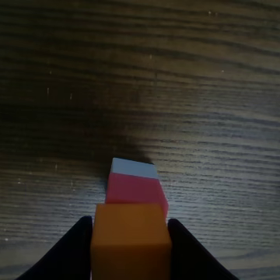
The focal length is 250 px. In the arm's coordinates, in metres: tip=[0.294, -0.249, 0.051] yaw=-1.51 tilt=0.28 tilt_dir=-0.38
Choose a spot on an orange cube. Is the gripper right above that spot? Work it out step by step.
Orange cube: pixel (130, 242)
Going straight down, the gripper lands at: (127, 233)
Gap right in the image ≈ -0.001 m
Gap up in the image ≈ 0.005 m (as if seen from straight overhead; perspective puts the point's pixel below the landing spot)
Image right, in the arm's axes = (cos(yaw), sin(yaw)) = (cos(-1.51), sin(-1.51)) = (0.061, -0.998)
Image up, in the arm's axes = (-sin(yaw), cos(yaw)) = (0.998, 0.061)
Move = gap right × image right + gap up × image up = -0.001 × (0.061, -0.998) + 0.005 × (0.998, 0.061) = (0.005, 0.001) m
New position = tip + move = (0.294, -0.249) + (0.005, 0.001) = (0.299, -0.248) m
Length of the move = √(0.005² + 0.001²) = 0.005 m
Lined up (within 0.02 m)? 0.005 < 0.02, so yes
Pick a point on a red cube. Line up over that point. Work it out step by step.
Red cube: pixel (136, 189)
Going straight down, the gripper lands at: (127, 233)
Gap right in the image ≈ 0.005 m
Gap up in the image ≈ 0.007 m
Image right, in the arm's axes = (cos(yaw), sin(yaw)) = (cos(-1.51), sin(-1.51)) = (0.061, -0.998)
Image up, in the arm's axes = (-sin(yaw), cos(yaw)) = (0.998, 0.061)
Move = gap right × image right + gap up × image up = 0.005 × (0.061, -0.998) + 0.007 × (0.998, 0.061) = (0.007, -0.005) m
New position = tip + move = (0.294, -0.249) + (0.007, -0.005) = (0.301, -0.254) m
Length of the move = √(0.007² + (-0.005)²) = 0.009 m
Lined up already (within 0.02 m)? 0.009 < 0.02, so yes
